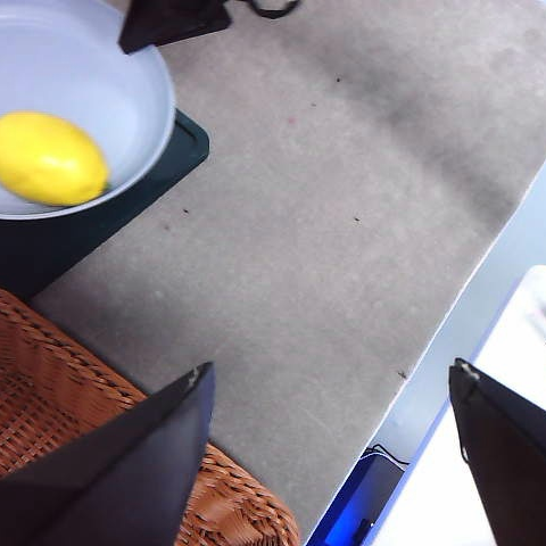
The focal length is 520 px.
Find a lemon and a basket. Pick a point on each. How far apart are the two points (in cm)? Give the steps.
Lemon: pixel (44, 157), depth ≈ 36.1 cm
Basket: pixel (41, 398), depth ≈ 37.8 cm
Difference in the image plane ≈ 17.2 cm
Depth difference = 37.8 - 36.1 = 1.7 cm
Distance = √(difference in the image plane² + depth difference²) = √(17.2² + 1.7²) = 17.3 cm
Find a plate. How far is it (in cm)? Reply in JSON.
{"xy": [65, 68], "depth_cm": 41.1}
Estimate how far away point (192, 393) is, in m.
0.111
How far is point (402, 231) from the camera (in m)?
0.535
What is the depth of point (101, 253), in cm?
44.5
